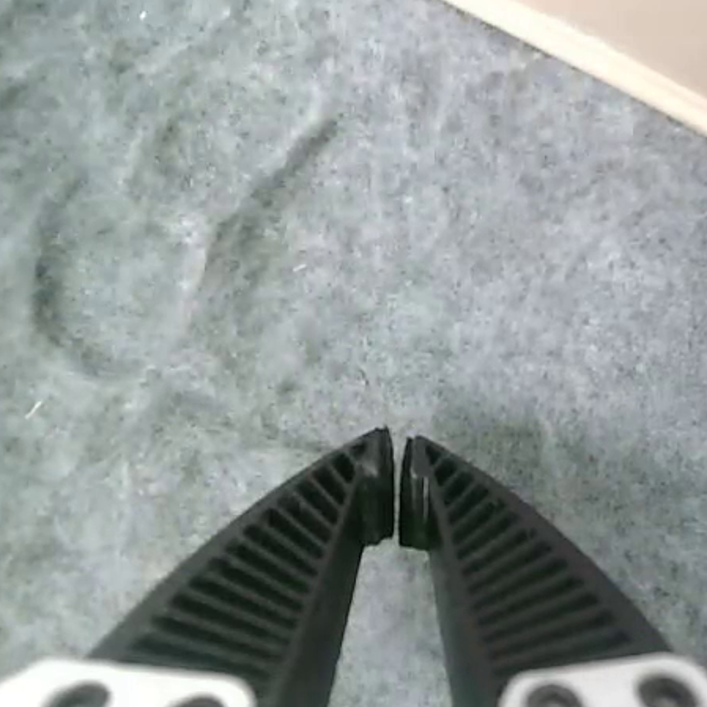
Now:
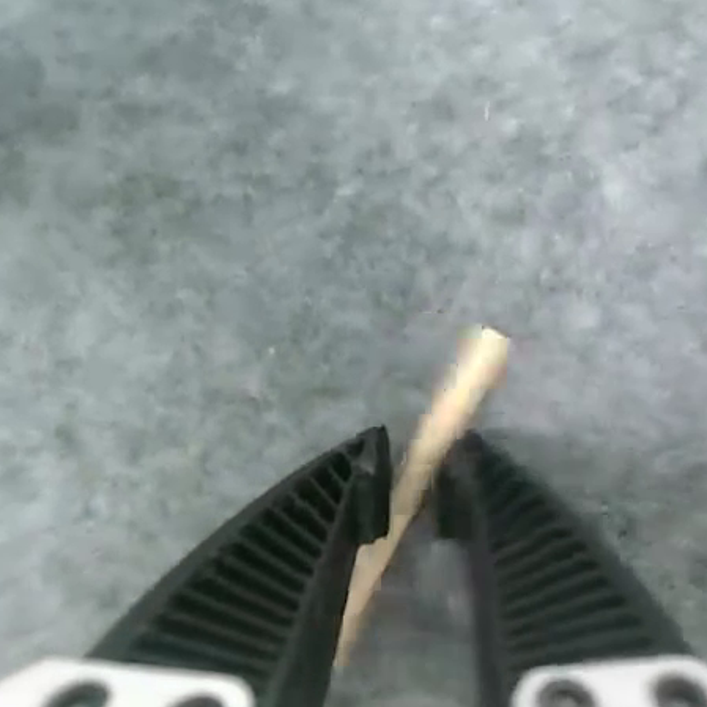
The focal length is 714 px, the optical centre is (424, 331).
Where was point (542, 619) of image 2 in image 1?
on the gripper
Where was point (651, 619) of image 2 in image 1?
on the gripper
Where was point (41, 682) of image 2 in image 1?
on the gripper
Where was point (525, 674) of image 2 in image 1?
on the gripper
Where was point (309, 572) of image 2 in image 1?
on the gripper
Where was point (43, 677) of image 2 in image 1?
on the gripper
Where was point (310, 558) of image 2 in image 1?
on the gripper
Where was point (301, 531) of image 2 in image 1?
on the gripper
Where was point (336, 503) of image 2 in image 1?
on the gripper
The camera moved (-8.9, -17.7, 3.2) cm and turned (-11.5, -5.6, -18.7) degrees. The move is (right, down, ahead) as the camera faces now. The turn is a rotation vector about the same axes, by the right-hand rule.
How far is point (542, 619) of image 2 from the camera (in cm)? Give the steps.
In image 1: it moves with the camera, so can't triangulate
Estimated depth ≈ 8.6 cm
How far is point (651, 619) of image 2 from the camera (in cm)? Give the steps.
In image 1: it moves with the camera, so can't triangulate
Estimated depth ≈ 8.6 cm
